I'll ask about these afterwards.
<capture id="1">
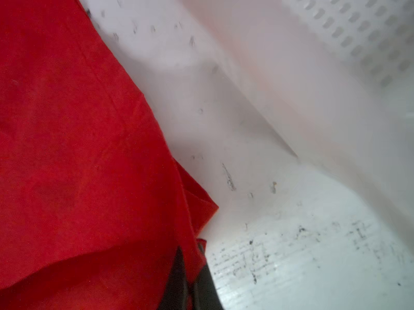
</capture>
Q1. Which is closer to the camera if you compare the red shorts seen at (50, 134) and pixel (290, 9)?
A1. red shorts seen at (50, 134)

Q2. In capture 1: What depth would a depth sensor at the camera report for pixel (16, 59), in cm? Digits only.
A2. 12.2

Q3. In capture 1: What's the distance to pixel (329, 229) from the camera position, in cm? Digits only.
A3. 13.5

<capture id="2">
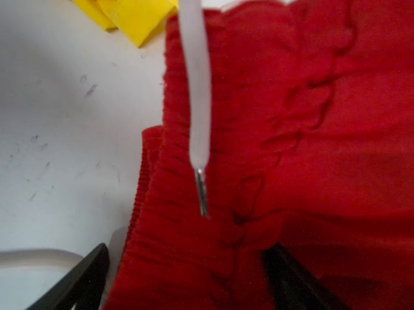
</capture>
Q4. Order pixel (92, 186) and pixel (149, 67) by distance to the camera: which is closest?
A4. pixel (92, 186)

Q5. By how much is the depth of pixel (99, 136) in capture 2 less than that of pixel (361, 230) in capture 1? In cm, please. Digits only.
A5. 2.9

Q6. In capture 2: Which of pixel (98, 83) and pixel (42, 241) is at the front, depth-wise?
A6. pixel (42, 241)

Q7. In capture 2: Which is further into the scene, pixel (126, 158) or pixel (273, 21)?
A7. pixel (126, 158)

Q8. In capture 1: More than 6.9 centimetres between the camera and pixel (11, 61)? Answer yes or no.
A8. Yes.

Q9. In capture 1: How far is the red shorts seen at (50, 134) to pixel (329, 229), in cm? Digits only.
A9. 21.5

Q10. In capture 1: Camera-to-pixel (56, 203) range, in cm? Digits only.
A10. 11.5

